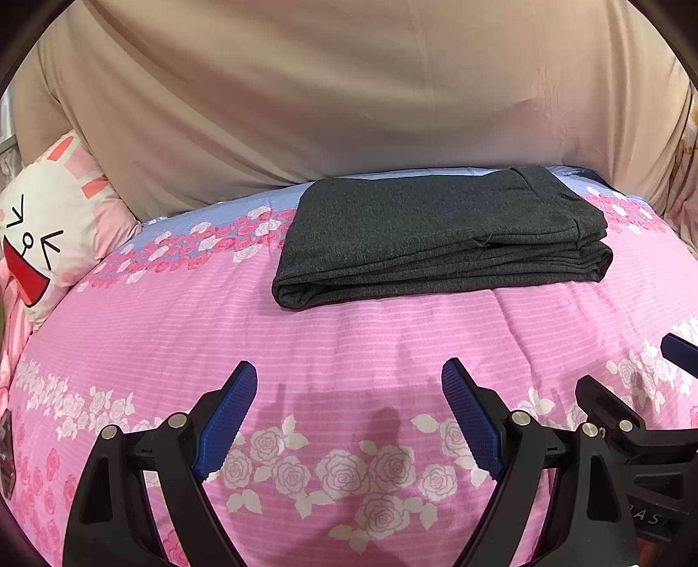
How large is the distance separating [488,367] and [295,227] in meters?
0.191

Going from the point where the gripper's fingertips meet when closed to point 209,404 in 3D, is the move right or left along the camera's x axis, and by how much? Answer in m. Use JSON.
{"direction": "left", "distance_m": 0.047}

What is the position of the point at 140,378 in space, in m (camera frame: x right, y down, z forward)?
(-0.173, 0.071, 0.164)

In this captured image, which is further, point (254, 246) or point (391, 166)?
point (391, 166)

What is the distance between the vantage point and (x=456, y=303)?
0.189 m

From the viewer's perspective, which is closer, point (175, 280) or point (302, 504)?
point (302, 504)

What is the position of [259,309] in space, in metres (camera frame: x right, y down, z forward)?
(-0.074, 0.013, 0.211)

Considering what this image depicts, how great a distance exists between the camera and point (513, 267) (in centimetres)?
18.7

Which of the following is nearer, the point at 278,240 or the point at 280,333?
the point at 280,333

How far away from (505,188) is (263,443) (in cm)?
32.5

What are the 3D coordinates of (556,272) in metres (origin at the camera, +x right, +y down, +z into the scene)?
(0.180, -0.018, 0.186)

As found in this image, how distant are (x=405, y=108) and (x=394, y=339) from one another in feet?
0.959

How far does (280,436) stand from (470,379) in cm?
10.3

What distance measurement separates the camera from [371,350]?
16.9 centimetres

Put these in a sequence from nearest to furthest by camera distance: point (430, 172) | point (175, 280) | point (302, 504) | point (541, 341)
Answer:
point (302, 504)
point (541, 341)
point (175, 280)
point (430, 172)

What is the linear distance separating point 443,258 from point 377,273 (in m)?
0.049

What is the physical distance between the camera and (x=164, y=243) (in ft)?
1.173

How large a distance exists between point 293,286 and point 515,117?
0.385 m

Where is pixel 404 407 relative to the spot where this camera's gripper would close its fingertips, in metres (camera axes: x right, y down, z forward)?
(0.030, 0.027, 0.006)

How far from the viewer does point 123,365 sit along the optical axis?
6.92 inches

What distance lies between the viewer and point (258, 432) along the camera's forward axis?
13.2cm

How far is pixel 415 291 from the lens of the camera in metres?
0.196

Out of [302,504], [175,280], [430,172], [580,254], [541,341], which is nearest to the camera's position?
[302,504]

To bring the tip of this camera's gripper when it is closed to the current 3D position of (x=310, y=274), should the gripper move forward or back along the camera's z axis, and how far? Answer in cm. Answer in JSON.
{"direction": "forward", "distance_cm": 5.4}

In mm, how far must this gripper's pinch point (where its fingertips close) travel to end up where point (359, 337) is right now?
48

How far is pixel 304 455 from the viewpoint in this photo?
121mm

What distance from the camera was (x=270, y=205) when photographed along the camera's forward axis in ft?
1.227
